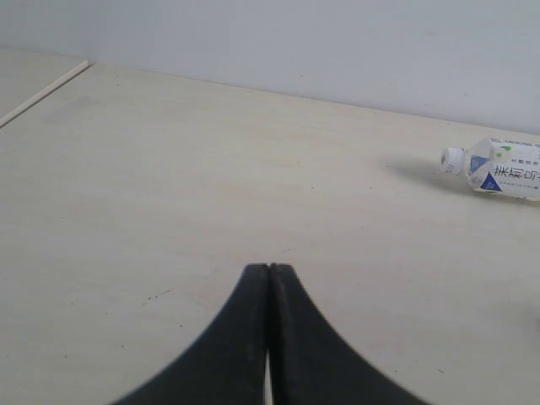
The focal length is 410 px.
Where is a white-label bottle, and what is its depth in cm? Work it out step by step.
Location: (498, 169)
Edges: (488, 192), (494, 138)
Size in the image = √((494 - 488)² + (192 - 138)²) = 54 px
True size ≈ 6.0 cm
Distance from the camera = focal length × true size / size in the image = 410 × 6.0 / 54 = 45.6 cm
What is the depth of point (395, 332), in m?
0.32
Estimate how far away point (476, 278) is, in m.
0.38
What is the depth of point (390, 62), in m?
0.63
